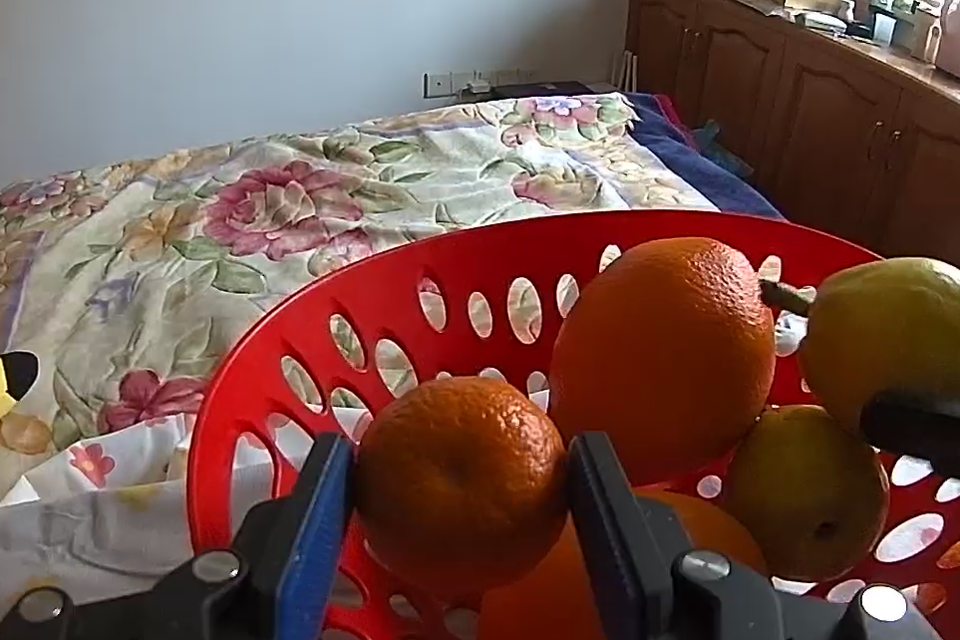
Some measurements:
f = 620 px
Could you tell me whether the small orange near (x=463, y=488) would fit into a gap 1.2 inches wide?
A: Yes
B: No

B

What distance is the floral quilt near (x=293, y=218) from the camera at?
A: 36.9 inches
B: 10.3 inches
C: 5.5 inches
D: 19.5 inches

A

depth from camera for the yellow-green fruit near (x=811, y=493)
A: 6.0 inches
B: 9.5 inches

A

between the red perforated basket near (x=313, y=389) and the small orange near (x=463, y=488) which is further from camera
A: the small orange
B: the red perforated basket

B

